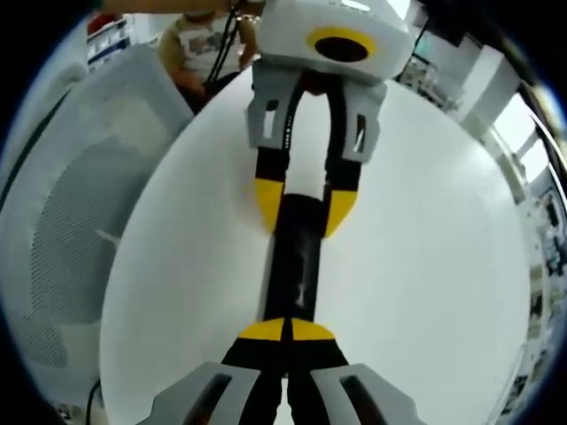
Question: Estimate, in the real 3D scene, the distance from the point at 329,295 to the remote seen at 297,261. Report lengths in centimetres.
Answer: 4.2cm

Question: Report the depth value at the remote seen at 297,261. Report lengths in centimetres.
Answer: 14.2cm

Question: I want to know how far the point at 171,140 is from the camera. Report lengths in centimetres.
Answer: 22.2cm

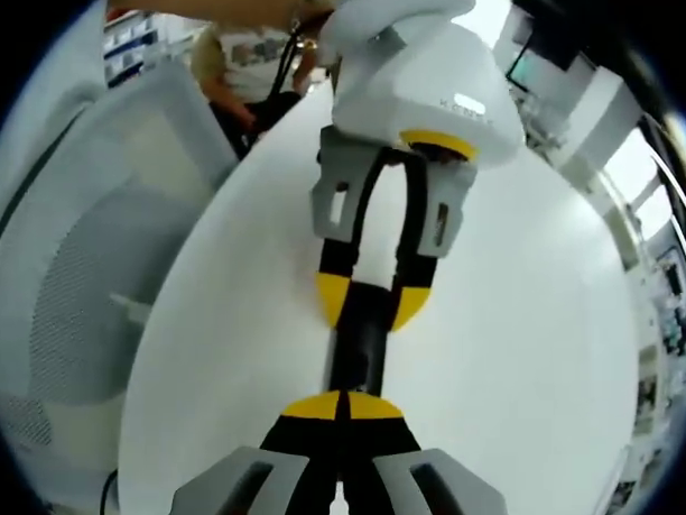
Question: Estimate, in the real 3D scene, the distance from the remote seen at 359,352 to the point at 246,251. Report lengths in centimetres.
Answer: 12.7cm

Question: Report the depth value at the remote seen at 359,352. Report lengths in centimetres.
Answer: 15.8cm

Question: I want to know how far the point at 502,208 is from the camera. Report lengths in centimetres.
Answer: 29.7cm

